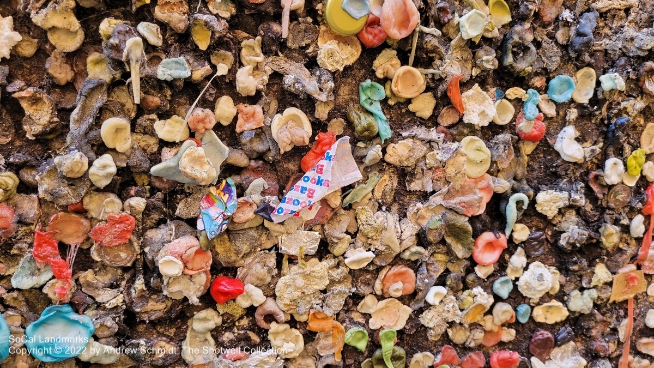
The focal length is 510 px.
**Question:** Estimate the actual length of the red gum blob at (52, 259). [centimetres]
**Answer:** Looks like 4.3 cm.

**Question:** Do you think the turquoise gum curl at (374, 105) or the red gum blob at (52, 259) is closer to the camera?
**Answer:** Looks like the red gum blob.

**Question:** Before I go further, how long is the blue candy wrapper at (217, 208) (centimetres)?
**Answer:** Somewhere around 4.2 cm.

**Question:** Depth of the blue candy wrapper at (217, 208) from the viewer (centimetres)?
**Answer:** Roughly 33.9 cm.

**Question:** Between the turquoise gum curl at (374, 105) and the crumpled paper wrapper at (320, 181), which object is physically bigger?
**Answer:** The crumpled paper wrapper wins.

**Question:** Determine the physical width of the blue candy wrapper at (217, 208). [centimetres]
**Answer:** My estimate is 2.3 cm.

**Question:** I'm wondering whether the teal gum blob at (58, 334) is less wide than 7 cm. True or false?
**Answer:** true

**Question:** Give me the width of the turquoise gum curl at (374, 105), please. [centimetres]
**Answer:** Looks like 1.8 cm.

